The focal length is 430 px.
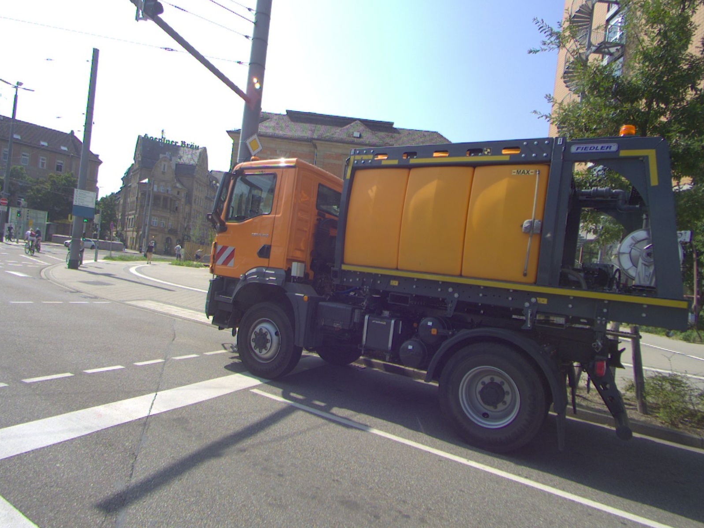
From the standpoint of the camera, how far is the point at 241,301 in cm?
624

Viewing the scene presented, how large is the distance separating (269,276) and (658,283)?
170 inches

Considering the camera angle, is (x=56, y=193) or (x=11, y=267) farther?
(x=56, y=193)

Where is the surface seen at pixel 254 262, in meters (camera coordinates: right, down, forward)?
(-1.41, -0.03, 6.16)

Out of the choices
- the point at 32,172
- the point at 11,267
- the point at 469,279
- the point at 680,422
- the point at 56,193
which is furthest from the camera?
the point at 32,172

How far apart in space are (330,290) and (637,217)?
422 cm

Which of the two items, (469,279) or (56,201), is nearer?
(469,279)

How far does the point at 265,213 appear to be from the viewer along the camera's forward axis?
6.17 metres

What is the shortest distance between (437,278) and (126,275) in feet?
62.9

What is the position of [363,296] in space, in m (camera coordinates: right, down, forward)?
(0.19, 0.52, 7.28)

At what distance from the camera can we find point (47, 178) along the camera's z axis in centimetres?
7586

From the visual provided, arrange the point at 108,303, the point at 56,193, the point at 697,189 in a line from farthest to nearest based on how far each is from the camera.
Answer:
the point at 56,193 > the point at 108,303 > the point at 697,189

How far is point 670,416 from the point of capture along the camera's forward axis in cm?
608

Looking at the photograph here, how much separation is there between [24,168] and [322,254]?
292 feet

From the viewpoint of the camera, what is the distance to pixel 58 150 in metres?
76.9

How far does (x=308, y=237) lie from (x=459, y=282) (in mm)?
2420

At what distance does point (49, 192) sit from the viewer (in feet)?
221

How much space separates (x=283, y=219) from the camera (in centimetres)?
598

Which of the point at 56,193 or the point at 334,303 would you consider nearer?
the point at 334,303

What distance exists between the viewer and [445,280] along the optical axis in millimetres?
4717

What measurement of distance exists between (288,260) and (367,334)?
143cm

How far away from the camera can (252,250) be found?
618cm

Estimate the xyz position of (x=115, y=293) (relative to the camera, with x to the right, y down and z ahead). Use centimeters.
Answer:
(-776, 93, 1387)
